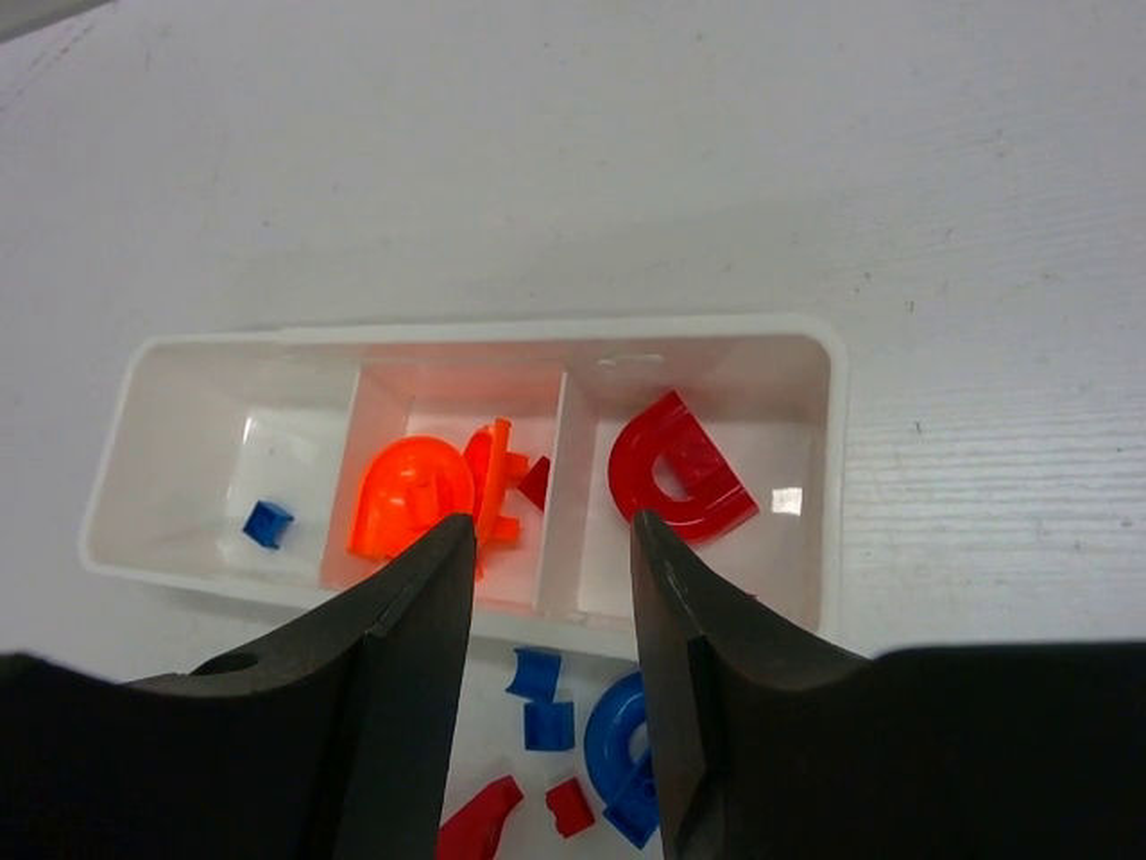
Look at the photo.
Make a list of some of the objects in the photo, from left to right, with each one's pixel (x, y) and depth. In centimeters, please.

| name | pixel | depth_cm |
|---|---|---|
| white divided tray | [233, 464] | 33.5 |
| blue cube | [265, 524] | 31.0 |
| orange plastic part | [414, 482] | 27.0 |
| orange plastic part | [495, 468] | 24.6 |
| red plastic piece | [534, 484] | 26.2 |
| blue cube | [548, 726] | 24.6 |
| red plastic piece | [570, 808] | 23.8 |
| blue plastic ring | [620, 712] | 23.5 |
| red plastic piece | [717, 502] | 23.9 |

